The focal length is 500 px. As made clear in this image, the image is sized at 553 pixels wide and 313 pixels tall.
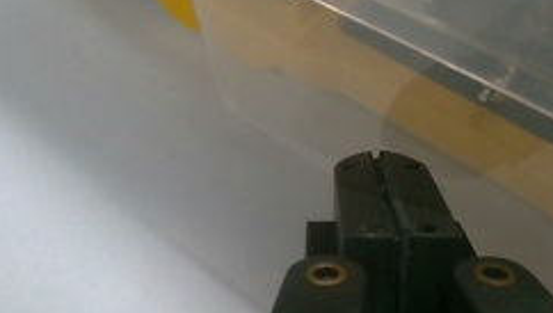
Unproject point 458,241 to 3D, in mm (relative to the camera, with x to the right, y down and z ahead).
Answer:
(29, 13, 76)

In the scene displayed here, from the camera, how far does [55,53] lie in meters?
0.205

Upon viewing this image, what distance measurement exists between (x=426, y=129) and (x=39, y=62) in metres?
0.149

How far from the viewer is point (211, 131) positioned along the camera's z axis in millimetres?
177

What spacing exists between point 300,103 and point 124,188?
0.066m

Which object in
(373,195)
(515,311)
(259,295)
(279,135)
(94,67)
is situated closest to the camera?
(515,311)

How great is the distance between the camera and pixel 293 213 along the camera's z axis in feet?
0.510

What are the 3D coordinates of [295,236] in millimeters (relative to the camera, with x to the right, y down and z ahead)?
(6, 24, 151)

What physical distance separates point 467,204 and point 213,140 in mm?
87

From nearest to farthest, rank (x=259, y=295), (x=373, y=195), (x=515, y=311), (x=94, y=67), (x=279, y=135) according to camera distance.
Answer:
(x=515, y=311) → (x=373, y=195) → (x=259, y=295) → (x=279, y=135) → (x=94, y=67)

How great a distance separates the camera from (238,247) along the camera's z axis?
0.151 m

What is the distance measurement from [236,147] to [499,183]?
0.087 meters

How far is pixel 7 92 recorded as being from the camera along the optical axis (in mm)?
196

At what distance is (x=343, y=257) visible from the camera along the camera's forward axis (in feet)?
0.253

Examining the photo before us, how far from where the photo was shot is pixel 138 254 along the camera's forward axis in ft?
0.503

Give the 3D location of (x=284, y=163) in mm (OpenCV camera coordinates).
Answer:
(3, 2, 166)

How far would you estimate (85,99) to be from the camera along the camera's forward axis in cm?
19.1

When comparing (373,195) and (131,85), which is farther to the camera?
(131,85)

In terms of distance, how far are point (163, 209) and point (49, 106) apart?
0.065 metres

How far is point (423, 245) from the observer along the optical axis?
7.6cm

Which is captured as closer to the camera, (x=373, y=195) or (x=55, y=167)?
(x=373, y=195)

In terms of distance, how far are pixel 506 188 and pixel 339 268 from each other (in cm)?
9.3

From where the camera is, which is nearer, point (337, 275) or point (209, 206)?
point (337, 275)
